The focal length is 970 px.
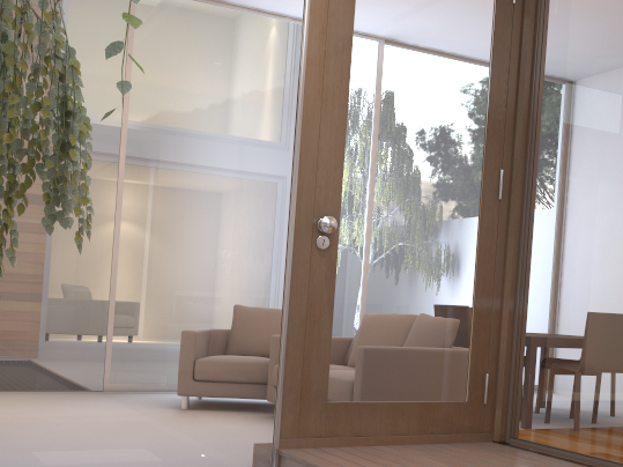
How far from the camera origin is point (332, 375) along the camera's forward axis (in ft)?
14.3

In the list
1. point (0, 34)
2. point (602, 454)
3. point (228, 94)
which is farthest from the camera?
point (228, 94)

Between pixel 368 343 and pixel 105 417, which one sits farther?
pixel 368 343

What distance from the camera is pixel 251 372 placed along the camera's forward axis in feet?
13.9

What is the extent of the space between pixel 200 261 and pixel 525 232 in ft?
5.06

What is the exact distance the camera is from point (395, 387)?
176 inches

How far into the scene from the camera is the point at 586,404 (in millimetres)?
4055

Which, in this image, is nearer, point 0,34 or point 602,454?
point 0,34

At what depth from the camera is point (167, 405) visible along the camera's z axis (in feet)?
13.4

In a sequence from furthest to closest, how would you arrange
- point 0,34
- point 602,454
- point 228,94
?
point 228,94 → point 602,454 → point 0,34

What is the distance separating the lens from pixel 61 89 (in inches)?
78.7

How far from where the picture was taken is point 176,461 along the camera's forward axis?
4099 millimetres

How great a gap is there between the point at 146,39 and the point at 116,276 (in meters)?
0.93

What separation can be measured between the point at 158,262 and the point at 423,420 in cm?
138

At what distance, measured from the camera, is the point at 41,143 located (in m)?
1.94

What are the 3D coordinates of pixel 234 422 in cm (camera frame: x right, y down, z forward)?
(-30, 79, 419)

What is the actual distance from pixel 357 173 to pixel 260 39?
69 centimetres

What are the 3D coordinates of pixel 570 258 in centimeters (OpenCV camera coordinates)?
(116, 10, 429)

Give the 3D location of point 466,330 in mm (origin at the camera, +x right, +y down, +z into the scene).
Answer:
(734, 458, 4607)

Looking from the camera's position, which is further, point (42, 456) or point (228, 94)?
point (228, 94)

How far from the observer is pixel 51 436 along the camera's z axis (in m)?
3.94

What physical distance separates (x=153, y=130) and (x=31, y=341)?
3.03 feet

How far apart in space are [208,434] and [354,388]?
0.66 m
